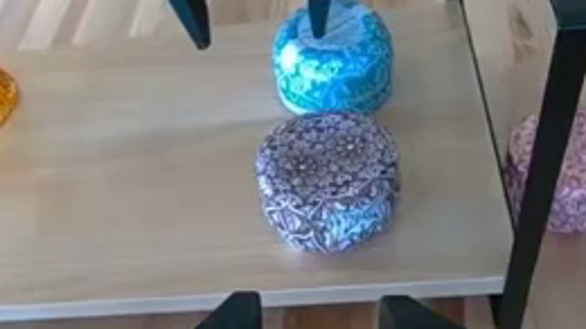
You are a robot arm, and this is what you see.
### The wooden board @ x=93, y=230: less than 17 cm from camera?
nope

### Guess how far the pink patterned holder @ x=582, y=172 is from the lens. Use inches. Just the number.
14.0

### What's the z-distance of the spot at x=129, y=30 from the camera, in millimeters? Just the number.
543

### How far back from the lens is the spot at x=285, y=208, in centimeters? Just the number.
30.4

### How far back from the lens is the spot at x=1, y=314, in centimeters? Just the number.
33.2

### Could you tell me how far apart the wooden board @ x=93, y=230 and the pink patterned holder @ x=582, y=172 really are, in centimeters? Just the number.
23.8

